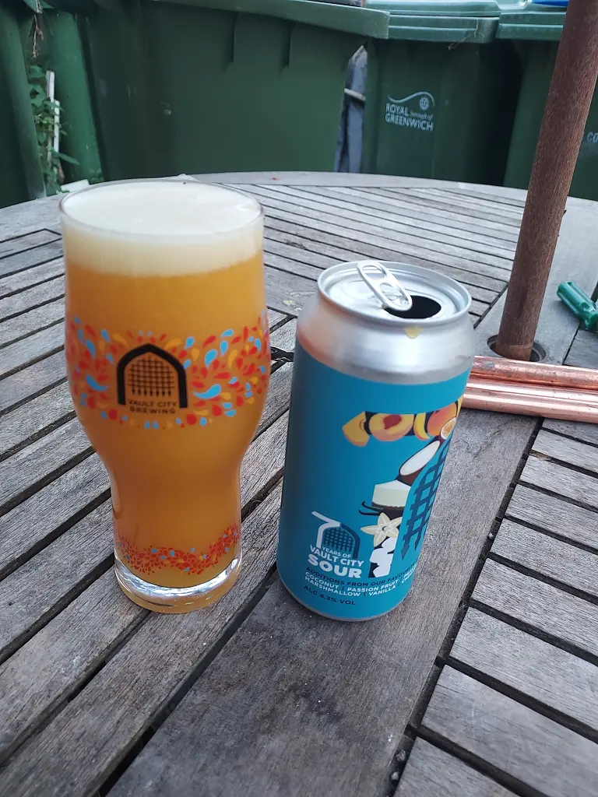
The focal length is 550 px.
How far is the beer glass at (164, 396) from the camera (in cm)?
22.3
